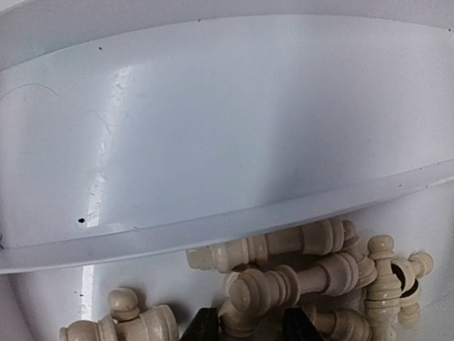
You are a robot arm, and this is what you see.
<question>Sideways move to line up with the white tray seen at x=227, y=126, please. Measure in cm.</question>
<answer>Close to 0.9 centimetres to the left.</answer>
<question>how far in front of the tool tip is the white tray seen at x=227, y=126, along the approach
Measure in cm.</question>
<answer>It's 3.7 centimetres.</answer>
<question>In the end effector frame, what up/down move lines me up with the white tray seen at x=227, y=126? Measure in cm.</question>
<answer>Looks like 6.2 centimetres up.</answer>
